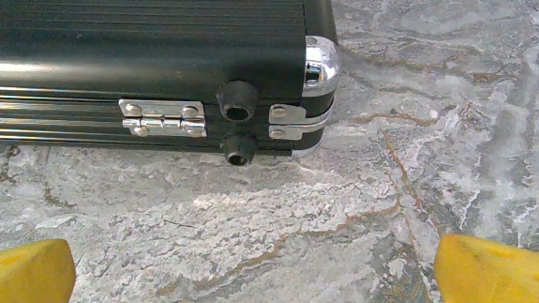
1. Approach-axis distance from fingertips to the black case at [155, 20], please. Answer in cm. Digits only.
7
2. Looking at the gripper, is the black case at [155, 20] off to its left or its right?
left
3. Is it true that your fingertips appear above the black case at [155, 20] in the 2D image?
no
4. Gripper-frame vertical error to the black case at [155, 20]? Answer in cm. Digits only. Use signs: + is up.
5
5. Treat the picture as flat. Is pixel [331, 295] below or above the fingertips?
below
